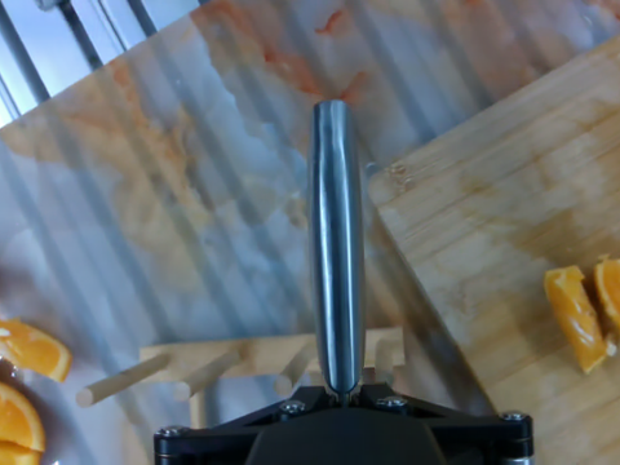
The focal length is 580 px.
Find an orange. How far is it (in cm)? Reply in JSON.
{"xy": [12, 340], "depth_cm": 33.1}
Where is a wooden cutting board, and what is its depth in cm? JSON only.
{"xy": [522, 198], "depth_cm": 33.2}
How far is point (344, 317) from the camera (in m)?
0.149
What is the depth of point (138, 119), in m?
0.360
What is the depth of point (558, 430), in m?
0.328
